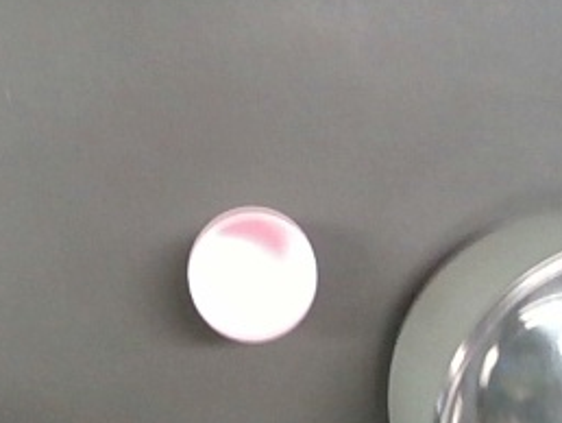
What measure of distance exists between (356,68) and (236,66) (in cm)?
8.2

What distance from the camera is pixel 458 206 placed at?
597mm

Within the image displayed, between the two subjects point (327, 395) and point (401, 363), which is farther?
point (327, 395)

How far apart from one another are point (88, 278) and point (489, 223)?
0.284 meters

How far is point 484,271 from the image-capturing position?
1.709 feet

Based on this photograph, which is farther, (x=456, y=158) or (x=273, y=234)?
(x=456, y=158)

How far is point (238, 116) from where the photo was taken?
0.579 m

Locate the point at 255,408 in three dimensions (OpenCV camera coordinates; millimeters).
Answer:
(-18, 140, 598)

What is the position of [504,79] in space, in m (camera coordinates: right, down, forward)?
(0.156, -0.092, 0.592)

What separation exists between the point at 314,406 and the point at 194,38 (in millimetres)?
271

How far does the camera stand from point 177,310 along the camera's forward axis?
0.588 m

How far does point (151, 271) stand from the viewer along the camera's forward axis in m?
0.584

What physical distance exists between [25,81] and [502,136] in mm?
331

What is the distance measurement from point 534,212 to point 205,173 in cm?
23.5

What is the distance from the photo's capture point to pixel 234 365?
594 millimetres

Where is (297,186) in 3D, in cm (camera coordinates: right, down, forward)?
(1.1, -1.7, 58.7)

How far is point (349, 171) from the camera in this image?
0.589 metres

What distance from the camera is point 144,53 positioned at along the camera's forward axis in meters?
0.570

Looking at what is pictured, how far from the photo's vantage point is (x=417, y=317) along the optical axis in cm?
56.4
